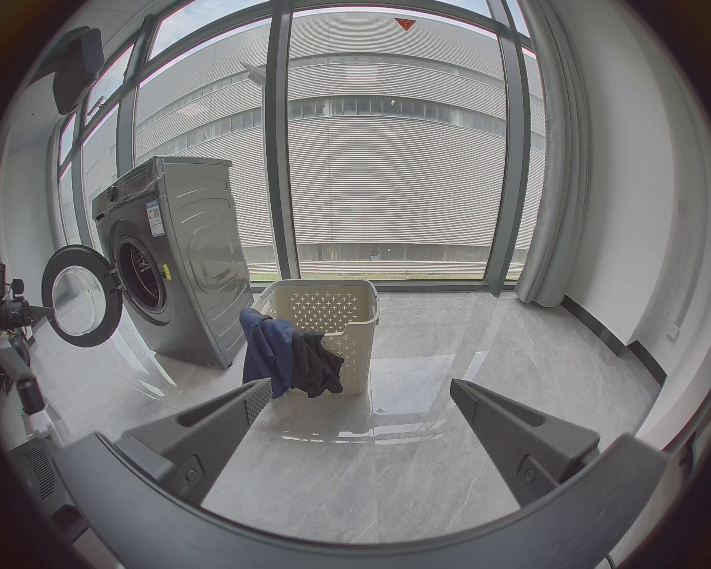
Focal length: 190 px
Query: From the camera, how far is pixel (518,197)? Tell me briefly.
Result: About 92.5 cm.
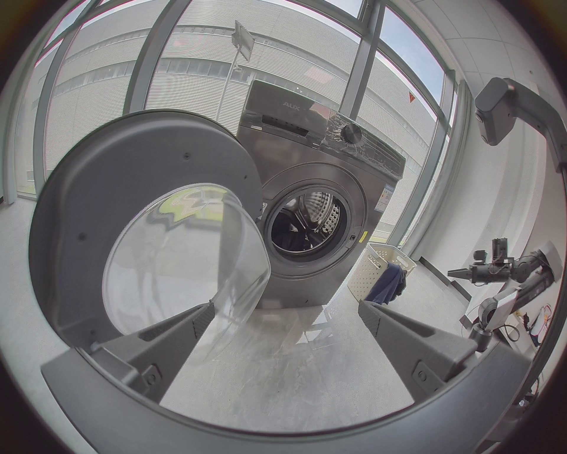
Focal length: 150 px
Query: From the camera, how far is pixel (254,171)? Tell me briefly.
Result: About 27.8 cm.
